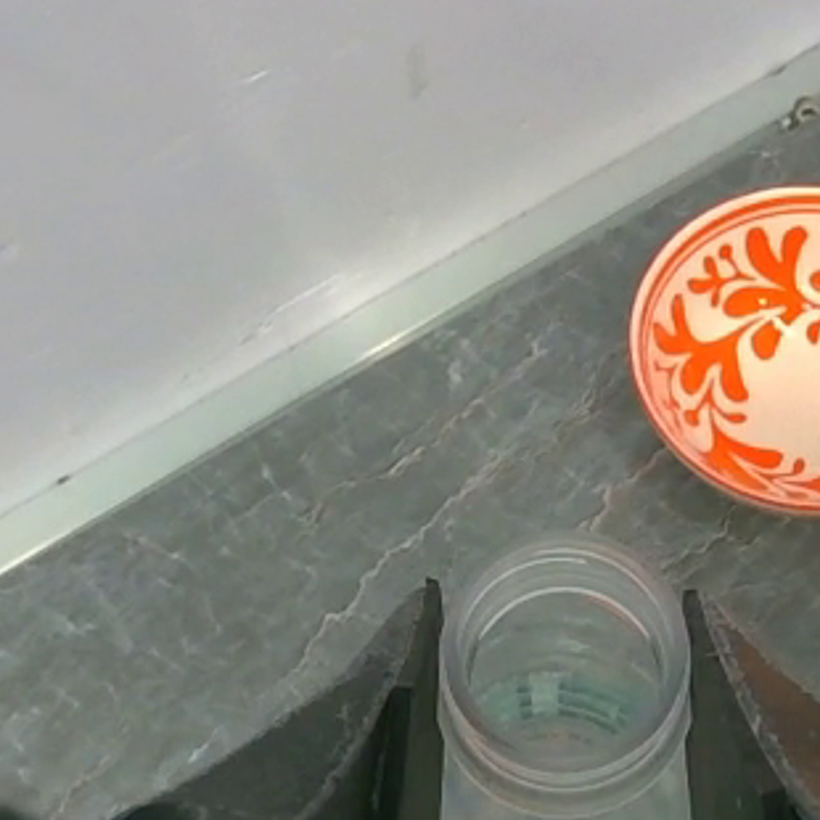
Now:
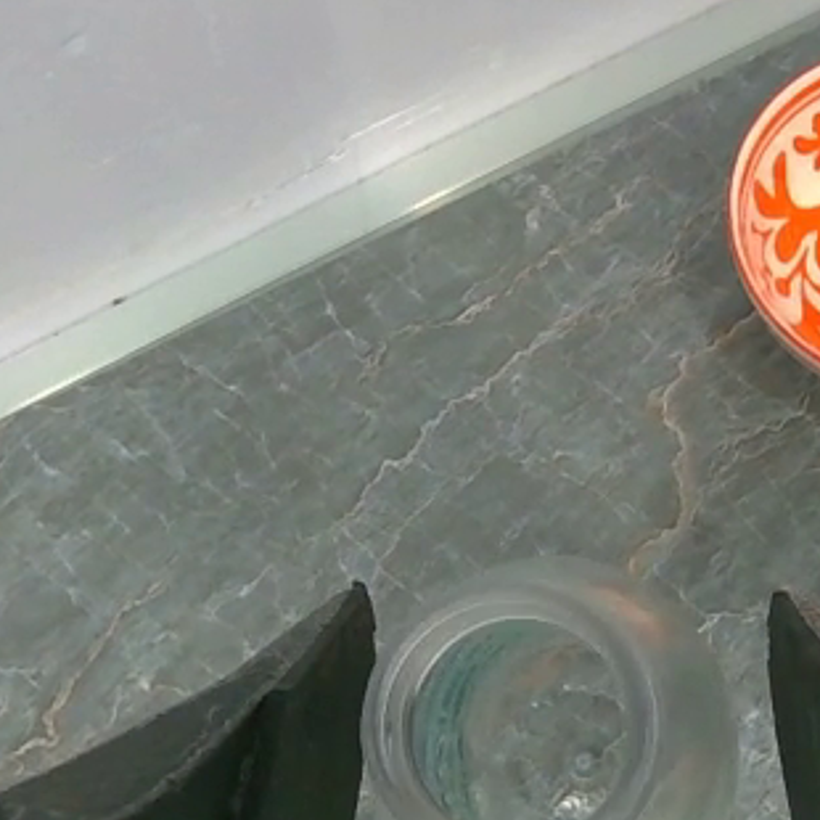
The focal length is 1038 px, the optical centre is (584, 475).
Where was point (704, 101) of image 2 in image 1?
[609, 250]
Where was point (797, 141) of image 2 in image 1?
[691, 283]
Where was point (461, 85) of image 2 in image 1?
[380, 254]
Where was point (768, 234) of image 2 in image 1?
[673, 369]
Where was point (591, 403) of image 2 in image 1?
[522, 542]
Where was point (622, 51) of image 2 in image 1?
[529, 210]
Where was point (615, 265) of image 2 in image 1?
[535, 409]
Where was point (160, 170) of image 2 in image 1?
[96, 356]
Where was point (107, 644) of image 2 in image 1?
out of view
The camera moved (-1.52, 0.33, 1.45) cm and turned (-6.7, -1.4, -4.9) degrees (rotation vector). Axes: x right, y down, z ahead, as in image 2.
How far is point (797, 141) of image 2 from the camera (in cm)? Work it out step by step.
Same point in image 1: (691, 283)
Lens distortion: small
With the camera's turn undone = (691, 283) rotated by (6.7, 1.4, 4.9) degrees = (742, 165)
Shift in x = 742 - 797 = -55 px
Pixels from centre = 742 - 584 = 158 px
Depth = (focal length * move right - pixels from centre * move ahead) / shift = (1038 * (-1.52) - 158 * 1.45) / (-55) = (-1577.76 - 229.1) / (-55) = -1806.86 / (-55) = 32.9 cm
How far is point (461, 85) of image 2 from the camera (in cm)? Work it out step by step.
Same point in image 1: (380, 254)
Lens distortion: small
With the camera's turn undone = (380, 254) rotated by (6.7, 1.4, 4.9) degrees = (425, 108)
Shift in x = 425 - 461 = -36 px
Pixels from centre = 425 - 584 = -159 px
Depth = (focal length * move right - pixels from centre * move ahead) / shift = (1038 * (-1.52) - (-159) * 1.45) / (-36) = (-1577.76 - (-230.55)) / (-36) = -1347.21 / (-36) = 37.4 cm
